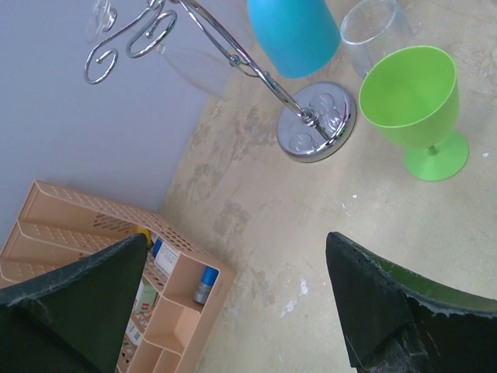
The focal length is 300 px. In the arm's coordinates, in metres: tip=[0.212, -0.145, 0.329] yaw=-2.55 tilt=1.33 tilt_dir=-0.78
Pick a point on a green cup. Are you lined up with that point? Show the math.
Green cup: at (409, 92)
Going straight down, the gripper lands at: (405, 291)
Error right in the picture ≈ 0.073 m
Error up in the picture ≈ 0.189 m
Picture right, in the arm's axes = (cos(yaw), sin(yaw)) = (cos(-2.55), sin(-2.55)) = (-0.830, -0.558)
Picture up, in the arm's axes = (-sin(yaw), cos(yaw)) = (0.558, -0.830)
Move = error right × picture right + error up × picture up = 0.073 × (-0.830, -0.558) + 0.189 × (0.558, -0.830) = (0.045, -0.198) m
Target = tip + move = (0.212, -0.145) + (0.045, -0.198) = (0.257, -0.343) m
Distance to move = √(0.045² + (-0.198)²) = 0.203 m
Lined up (within 0.02 m)? 0.203 ≥ 0.02, so no
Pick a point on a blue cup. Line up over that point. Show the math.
Blue cup: at (297, 34)
Going straight down, the gripper lands at: (405, 291)
Error right in the picture ≈ 0.004 m
Error up in the picture ≈ 0.220 m
Picture right, in the arm's axes = (cos(yaw), sin(yaw)) = (cos(-2.55), sin(-2.55)) = (-0.830, -0.558)
Picture up, in the arm's axes = (-sin(yaw), cos(yaw)) = (0.558, -0.830)
Move = error right × picture right + error up × picture up = 0.004 × (-0.830, -0.558) + 0.220 × (0.558, -0.830) = (0.119, -0.185) m
Target = tip + move = (0.212, -0.145) + (0.119, -0.185) = (0.331, -0.330) m
Distance to move = √(0.119² + (-0.185)²) = 0.220 m
Lined up to begin with (within 0.02 m)? 0.220 ≥ 0.02, so no
